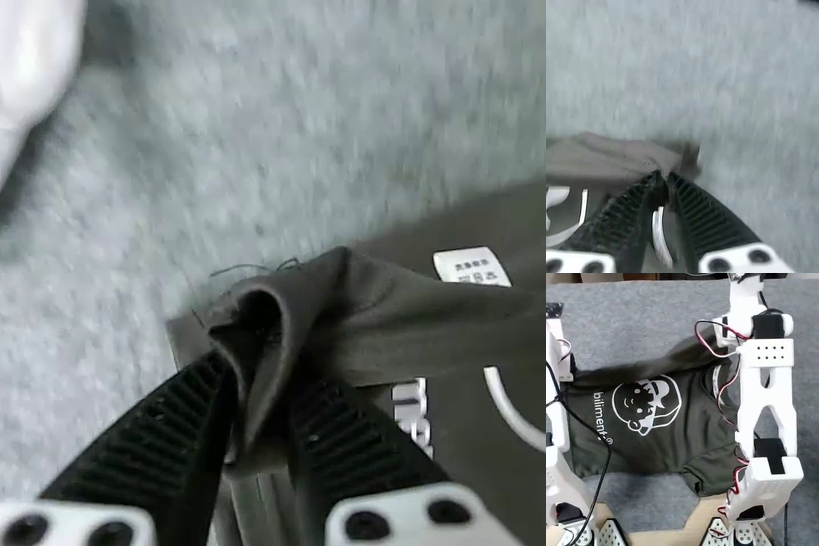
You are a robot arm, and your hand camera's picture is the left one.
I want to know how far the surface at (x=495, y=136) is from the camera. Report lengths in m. About 0.17 m
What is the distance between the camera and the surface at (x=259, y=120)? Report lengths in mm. About 172 mm
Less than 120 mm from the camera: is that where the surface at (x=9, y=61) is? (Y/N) N
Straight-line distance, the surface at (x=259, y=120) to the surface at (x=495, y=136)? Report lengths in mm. About 78 mm
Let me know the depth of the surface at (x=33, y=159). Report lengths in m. About 0.18 m
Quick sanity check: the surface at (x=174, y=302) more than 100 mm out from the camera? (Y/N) Y
